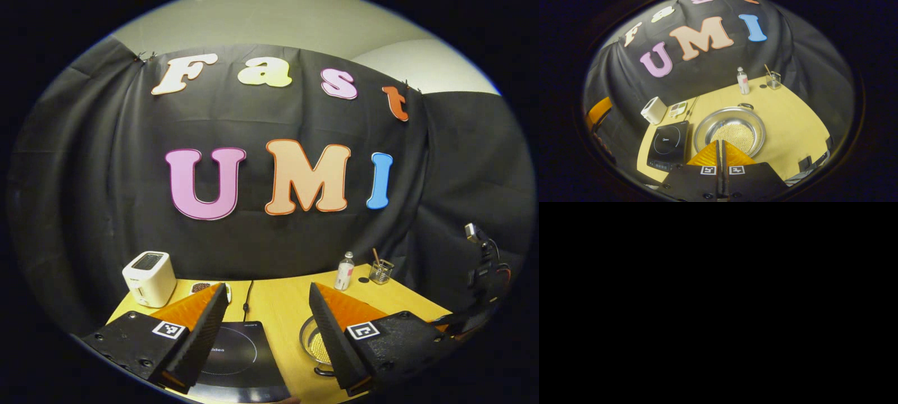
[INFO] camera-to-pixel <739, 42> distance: 47cm
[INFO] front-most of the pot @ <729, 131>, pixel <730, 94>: the pot @ <729, 131>
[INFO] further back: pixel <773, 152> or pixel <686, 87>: pixel <686, 87>
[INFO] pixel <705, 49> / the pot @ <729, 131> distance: 56cm
